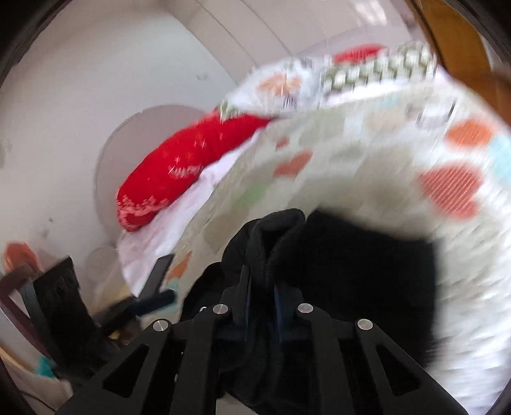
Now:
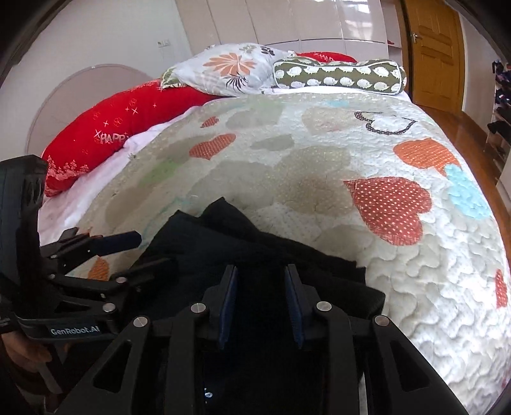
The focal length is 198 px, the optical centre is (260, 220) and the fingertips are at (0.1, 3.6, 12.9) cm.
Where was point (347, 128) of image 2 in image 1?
[403, 124]
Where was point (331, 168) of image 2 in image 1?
[401, 166]
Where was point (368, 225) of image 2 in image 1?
[437, 209]
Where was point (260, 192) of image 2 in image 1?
[348, 198]
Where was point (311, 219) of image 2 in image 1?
[393, 214]
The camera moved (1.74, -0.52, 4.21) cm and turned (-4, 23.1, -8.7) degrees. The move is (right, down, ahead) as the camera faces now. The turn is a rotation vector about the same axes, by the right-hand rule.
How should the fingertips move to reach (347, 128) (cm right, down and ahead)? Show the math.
Same point in image 1: (403, 124)
Lens distortion: too large to triangulate
Depth by eye ≈ 26.4 cm
Right of the camera ≈ 13.6 cm
Down from the camera ≈ -14.5 cm
From the fingertips = (right, down, depth) − fingertips = (13.6, -14.5, 26.4) − (0.1, 3.6, 12.9) = (13.5, -18.1, 13.5) cm
Between the fingers? no
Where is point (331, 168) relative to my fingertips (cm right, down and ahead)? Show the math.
Same point in image 1: (401, 166)
Lens distortion: too large to triangulate
Depth by eye ≈ 20.6 cm
Right of the camera ≈ 8.0 cm
Down from the camera ≈ -5.8 cm
From the fingertips = (right, down, depth) − fingertips = (8.0, -5.8, 20.6) − (0.1, 3.6, 12.9) = (7.9, -9.4, 7.7) cm
Between the fingers? no
